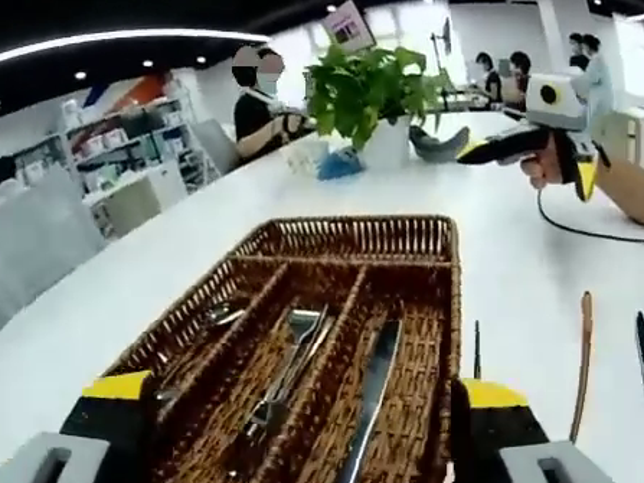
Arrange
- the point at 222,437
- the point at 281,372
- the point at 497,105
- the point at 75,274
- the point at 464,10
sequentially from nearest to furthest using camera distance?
1. the point at 222,437
2. the point at 281,372
3. the point at 75,274
4. the point at 497,105
5. the point at 464,10

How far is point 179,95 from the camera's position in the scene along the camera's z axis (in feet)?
15.203

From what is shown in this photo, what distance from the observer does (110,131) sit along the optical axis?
3166 millimetres

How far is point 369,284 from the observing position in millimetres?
278

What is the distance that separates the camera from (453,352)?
0.535 feet

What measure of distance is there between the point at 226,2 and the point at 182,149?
2452 mm

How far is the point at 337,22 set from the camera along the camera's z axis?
1.694m

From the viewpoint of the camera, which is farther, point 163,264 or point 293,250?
point 163,264

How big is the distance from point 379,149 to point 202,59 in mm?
5653

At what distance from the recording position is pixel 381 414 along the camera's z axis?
18.1 cm

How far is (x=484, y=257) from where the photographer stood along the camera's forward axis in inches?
12.80

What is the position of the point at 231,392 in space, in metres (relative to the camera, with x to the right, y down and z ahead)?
(-0.072, 0.123, 0.217)

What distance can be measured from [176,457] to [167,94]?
5.747 meters

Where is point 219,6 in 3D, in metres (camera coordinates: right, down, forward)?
(-1.315, -3.112, 2.962)

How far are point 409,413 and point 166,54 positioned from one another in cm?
558.6

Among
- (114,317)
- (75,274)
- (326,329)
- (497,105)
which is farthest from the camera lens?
(497,105)

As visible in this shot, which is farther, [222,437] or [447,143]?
[447,143]

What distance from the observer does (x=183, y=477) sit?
0.147 m

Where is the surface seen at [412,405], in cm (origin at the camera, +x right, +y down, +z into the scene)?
(6.4, 11.3, 18.2)

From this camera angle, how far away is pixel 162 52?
147.98 inches

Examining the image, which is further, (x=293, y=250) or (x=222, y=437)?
(x=293, y=250)

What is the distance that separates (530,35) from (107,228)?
6.492 meters

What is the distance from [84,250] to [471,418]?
0.895 meters
